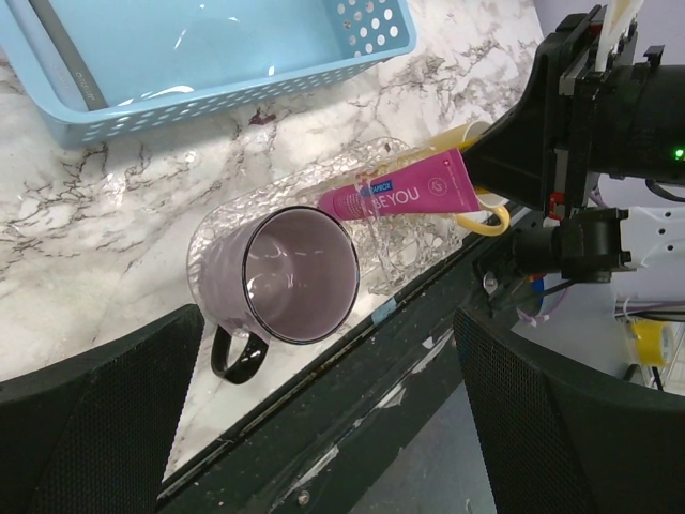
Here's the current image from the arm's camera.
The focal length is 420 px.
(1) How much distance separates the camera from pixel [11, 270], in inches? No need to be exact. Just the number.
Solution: 10
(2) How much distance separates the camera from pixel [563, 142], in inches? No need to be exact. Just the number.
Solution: 9
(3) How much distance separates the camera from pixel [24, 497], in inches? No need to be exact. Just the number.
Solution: 3
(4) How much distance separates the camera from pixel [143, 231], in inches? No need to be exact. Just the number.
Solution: 12
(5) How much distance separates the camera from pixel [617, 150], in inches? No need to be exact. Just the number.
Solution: 8
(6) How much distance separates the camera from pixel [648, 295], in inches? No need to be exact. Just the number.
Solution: 30
